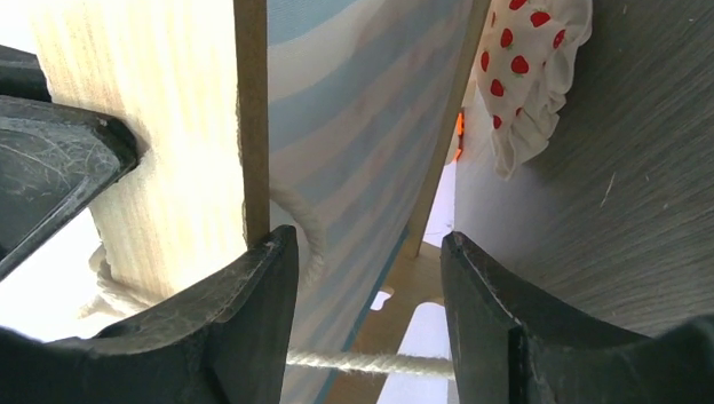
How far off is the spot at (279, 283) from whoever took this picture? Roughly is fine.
12 cm.
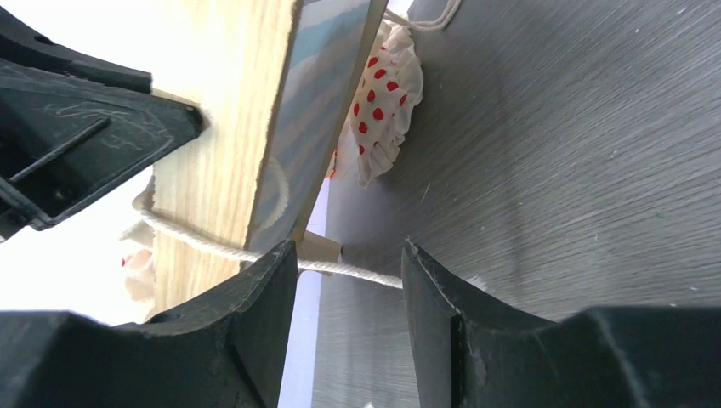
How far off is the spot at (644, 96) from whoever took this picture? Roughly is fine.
20 cm.
